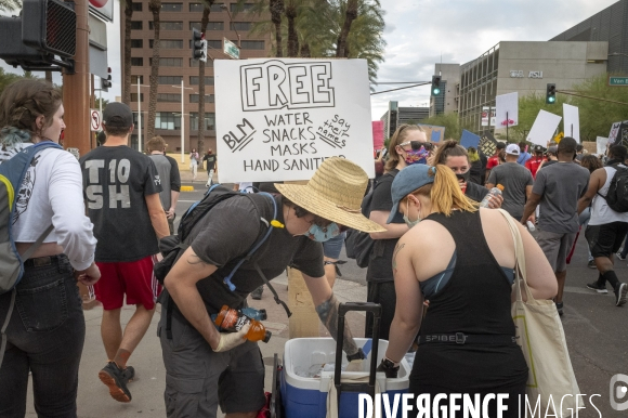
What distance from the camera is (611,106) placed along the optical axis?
48.8 meters

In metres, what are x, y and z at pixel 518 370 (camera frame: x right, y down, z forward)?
(0.86, 0.68, 2.42)

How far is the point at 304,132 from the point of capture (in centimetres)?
389

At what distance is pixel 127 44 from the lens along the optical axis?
2692 centimetres

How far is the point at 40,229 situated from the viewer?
244 cm

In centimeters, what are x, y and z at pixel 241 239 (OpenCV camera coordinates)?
(-30, 13, 238)

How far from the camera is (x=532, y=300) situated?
254cm

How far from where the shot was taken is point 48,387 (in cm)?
257

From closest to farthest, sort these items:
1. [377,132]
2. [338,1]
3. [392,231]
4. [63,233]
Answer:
1. [63,233]
2. [392,231]
3. [377,132]
4. [338,1]

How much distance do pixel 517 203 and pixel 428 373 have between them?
6.59 metres

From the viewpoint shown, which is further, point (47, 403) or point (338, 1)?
point (338, 1)

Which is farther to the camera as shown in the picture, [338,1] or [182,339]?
[338,1]

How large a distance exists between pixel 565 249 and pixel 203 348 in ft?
17.6

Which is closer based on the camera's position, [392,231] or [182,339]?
[182,339]

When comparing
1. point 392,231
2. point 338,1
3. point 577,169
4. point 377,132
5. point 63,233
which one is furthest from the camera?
point 338,1

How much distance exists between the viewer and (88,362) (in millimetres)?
4708

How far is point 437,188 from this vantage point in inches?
101

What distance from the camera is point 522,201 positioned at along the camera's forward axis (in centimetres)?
851

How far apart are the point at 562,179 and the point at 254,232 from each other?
530cm

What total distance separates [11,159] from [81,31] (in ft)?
12.4

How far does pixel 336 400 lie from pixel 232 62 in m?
2.30

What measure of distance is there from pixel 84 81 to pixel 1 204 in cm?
379

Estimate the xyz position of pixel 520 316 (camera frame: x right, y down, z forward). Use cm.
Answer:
(91, 48, 255)
